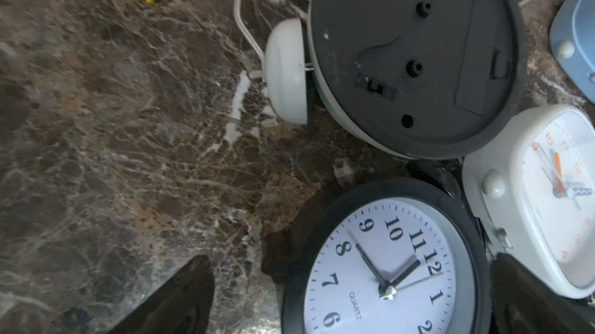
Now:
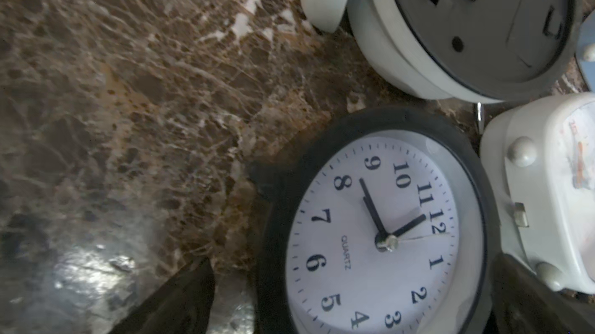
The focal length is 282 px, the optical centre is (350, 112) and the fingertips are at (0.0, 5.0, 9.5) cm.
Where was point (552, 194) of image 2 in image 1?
[524, 220]
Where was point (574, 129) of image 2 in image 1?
[550, 140]
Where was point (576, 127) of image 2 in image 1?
[551, 137]
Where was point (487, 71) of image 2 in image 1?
[439, 135]
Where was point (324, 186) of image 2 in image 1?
[328, 255]
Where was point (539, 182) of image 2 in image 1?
[512, 210]
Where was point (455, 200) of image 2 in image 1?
[446, 239]
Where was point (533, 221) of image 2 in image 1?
[515, 244]
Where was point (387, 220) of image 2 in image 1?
[386, 272]
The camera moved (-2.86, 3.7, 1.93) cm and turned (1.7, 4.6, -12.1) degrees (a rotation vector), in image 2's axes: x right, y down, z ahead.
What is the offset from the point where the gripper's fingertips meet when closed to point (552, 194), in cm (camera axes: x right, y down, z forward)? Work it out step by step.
In image 1: (524, 220)
Lens distortion: small
Without the rotation = (524, 220) rotated by (-1.7, -4.6, 12.1) degrees = (470, 256)
Parallax in x = 470 - 552 = -82 px
Pixels from centre = 470 - 350 = 120 px
Depth = (focal length * move right - pixels from centre * move ahead) / parallax = (282 * (-2.86) - 120 * 1.93) / (-82) = (-806.52 - 231.6) / (-82) = -1038.12 / (-82) = 12.7 cm
Right of the camera ≈ 9.1 cm
Down from the camera ≈ 3.5 cm
From the fingertips = (right, down, depth) - fingertips = (9.1, 3.5, 12.7) - (0.0, 5.0, 9.5) = (9.1, -1.5, 3.2) cm
Between the fingers? no
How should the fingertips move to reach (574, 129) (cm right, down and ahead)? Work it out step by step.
In image 1: (550, 140)
Lens distortion: small
Without the rotation = (550, 140) rotated by (-1.7, -4.6, 12.1) degrees = (508, 184)
Parallax in x = 508 - 574 = -66 px
Pixels from centre = 508 - 350 = 158 px
Depth = (focal length * move right - pixels from centre * move ahead) / parallax = (282 * (-2.86) - 158 * 1.93) / (-66) = (-806.52 - 304.94) / (-66) = -1111.46 / (-66) = 16.8 cm
Right of the camera = (x - centre x) * depth / focal length = (574 - 350) * 16.8 / 282 = 13.3 cm
Down from the camera = (y - centre y) * depth / focal length = (129 - 112) * 16.8 / 282 = 1.0 cm
From the fingertips = (right, down, depth) - fingertips = (13.3, 1.0, 16.8) - (0.0, 5.0, 9.5) = (13.3, -4.0, 7.3) cm
Between the fingers? no
